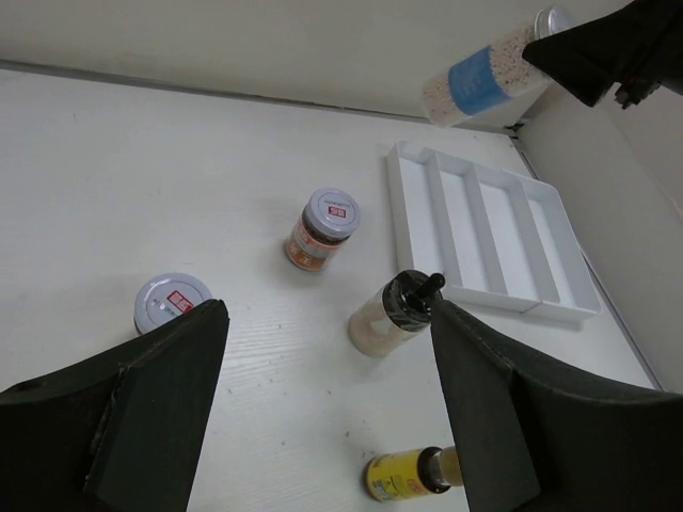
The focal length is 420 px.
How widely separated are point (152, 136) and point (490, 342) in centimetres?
53.8

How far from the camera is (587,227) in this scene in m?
0.845

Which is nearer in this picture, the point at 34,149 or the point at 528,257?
the point at 34,149

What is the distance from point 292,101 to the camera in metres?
0.686

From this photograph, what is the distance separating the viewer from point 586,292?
69.9 cm

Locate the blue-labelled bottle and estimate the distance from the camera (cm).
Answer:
(480, 80), 40.5 cm

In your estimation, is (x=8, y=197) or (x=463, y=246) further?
(x=463, y=246)

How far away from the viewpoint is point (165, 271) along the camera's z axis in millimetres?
444

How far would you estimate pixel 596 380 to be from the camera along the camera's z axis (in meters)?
0.077

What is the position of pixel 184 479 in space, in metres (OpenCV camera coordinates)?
(-0.042, 0.057, 0.109)

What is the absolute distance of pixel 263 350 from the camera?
44.5 cm

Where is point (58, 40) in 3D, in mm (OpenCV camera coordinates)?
(-344, -267, 496)

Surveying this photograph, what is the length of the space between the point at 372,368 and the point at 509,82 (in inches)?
13.12

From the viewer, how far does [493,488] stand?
0.089m

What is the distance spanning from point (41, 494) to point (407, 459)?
35.0 centimetres

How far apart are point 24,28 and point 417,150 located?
54.3cm

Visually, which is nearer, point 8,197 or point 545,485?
point 545,485

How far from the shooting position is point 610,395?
62 millimetres
